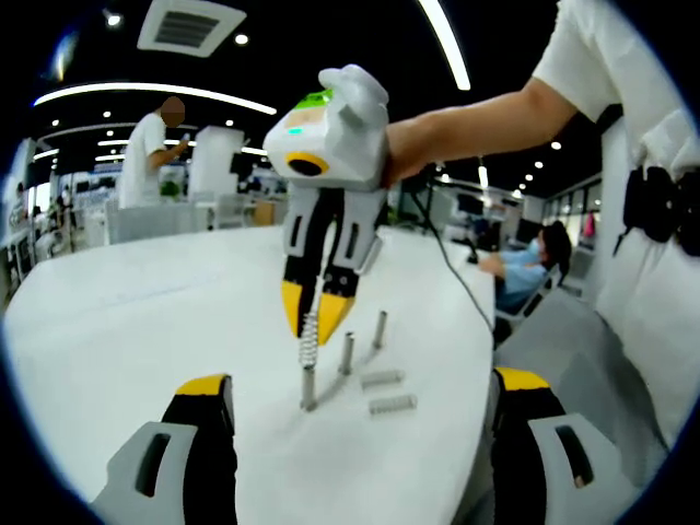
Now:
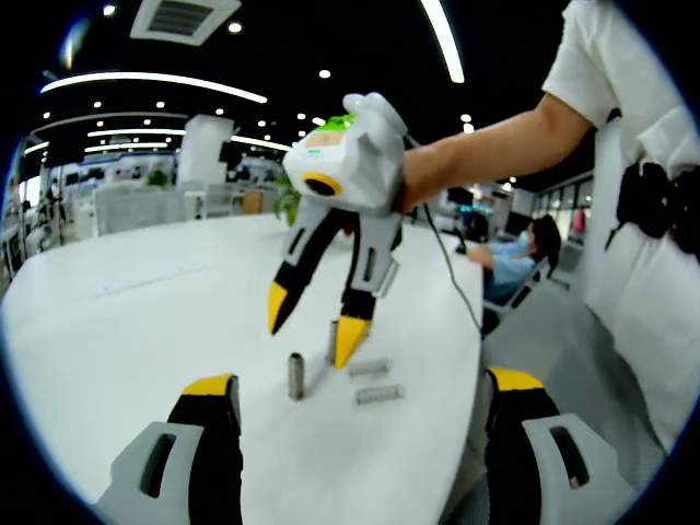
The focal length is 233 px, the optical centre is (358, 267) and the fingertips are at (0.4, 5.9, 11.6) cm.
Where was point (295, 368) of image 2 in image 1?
[308, 378]
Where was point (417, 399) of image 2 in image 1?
[429, 409]
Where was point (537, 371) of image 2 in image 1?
[544, 373]
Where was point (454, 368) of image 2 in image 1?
[466, 376]
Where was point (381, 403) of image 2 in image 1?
[394, 413]
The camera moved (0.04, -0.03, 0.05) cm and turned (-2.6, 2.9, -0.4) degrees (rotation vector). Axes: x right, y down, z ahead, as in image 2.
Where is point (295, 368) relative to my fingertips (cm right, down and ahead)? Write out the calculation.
Match in image 1: (308, 378)
Lens distortion: small
Corrected for the turn = (308, 378) rotated by (2.6, -2.9, 0.4) degrees = (296, 366)
Disparity in y = 366 − 368 = -2 px, too small to triangulate
Depth ≈ 18.9 cm
Right of the camera ≈ -5.6 cm
Down from the camera ≈ 9.0 cm
From the fingertips = (right, down, depth) − fingertips = (-5.6, 9.0, 18.9) − (0.4, 5.9, 11.6) = (-6.0, 3.1, 7.3) cm
Between the fingers? no
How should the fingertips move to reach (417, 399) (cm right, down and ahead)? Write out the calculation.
Match in image 1: (429, 409)
Lens distortion: too large to triangulate
Depth ≈ 22.8 cm
Right of the camera ≈ 6.7 cm
Down from the camera ≈ 15.0 cm
From the fingertips = (right, down, depth) − fingertips = (6.7, 15.0, 22.8) − (0.4, 5.9, 11.6) = (6.3, 9.1, 11.2) cm
Between the fingers? no
